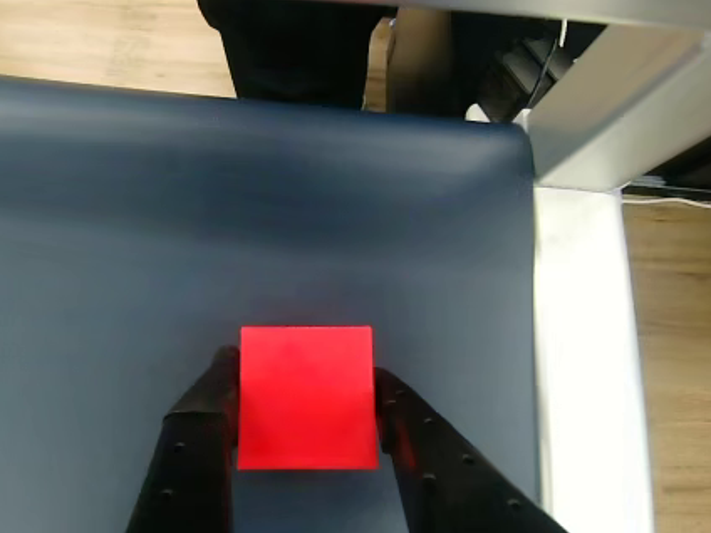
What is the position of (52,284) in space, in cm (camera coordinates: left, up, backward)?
(11.7, -0.7, -14.4)

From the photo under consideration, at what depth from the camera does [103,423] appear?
140 millimetres

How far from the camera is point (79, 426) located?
0.454ft

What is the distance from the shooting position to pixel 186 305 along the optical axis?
15.2 cm

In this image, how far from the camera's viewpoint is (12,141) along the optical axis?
0.149m

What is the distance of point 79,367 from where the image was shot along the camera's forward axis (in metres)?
0.142

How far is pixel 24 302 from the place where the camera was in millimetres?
141

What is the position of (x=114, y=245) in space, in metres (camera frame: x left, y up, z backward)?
(0.095, 0.008, -0.151)

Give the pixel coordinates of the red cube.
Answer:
[306, 399]

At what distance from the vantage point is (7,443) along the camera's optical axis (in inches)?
5.24

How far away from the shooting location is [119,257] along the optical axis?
15.1 centimetres
